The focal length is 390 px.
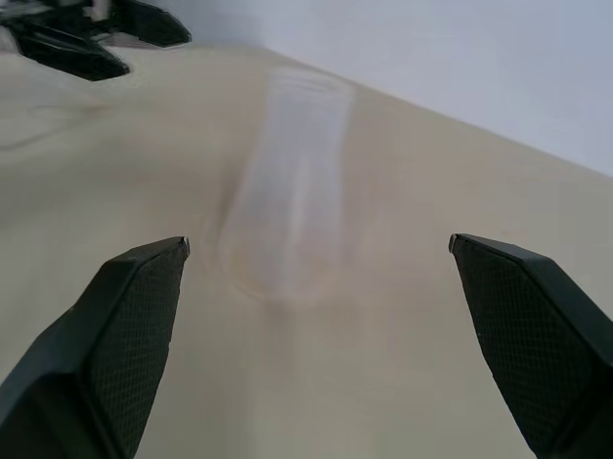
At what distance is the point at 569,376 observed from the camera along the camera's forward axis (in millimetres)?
61

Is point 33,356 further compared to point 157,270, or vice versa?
point 157,270

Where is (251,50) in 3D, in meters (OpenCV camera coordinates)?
(-0.116, -0.380, 0.814)

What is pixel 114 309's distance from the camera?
0.062 meters

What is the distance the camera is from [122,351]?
64 millimetres

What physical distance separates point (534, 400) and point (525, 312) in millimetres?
15

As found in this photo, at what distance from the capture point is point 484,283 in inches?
3.36

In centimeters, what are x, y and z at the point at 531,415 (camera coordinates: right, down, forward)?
(4.0, 3.3, 6.9)

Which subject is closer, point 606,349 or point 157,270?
point 606,349

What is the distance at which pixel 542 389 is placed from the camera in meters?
0.066

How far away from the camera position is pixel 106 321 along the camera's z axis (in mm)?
60

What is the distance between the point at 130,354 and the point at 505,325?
0.232ft

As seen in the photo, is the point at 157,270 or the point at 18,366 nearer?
the point at 18,366

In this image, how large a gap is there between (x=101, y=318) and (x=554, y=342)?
7.3 centimetres

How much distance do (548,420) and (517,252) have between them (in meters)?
0.031

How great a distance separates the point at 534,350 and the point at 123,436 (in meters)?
0.072

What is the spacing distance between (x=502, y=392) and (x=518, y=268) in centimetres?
2.6

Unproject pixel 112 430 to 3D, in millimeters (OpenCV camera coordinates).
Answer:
(-31, 32, 61)

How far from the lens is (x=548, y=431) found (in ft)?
0.212

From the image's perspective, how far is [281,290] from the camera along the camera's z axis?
10.36 inches

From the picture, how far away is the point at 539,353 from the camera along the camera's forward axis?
67mm
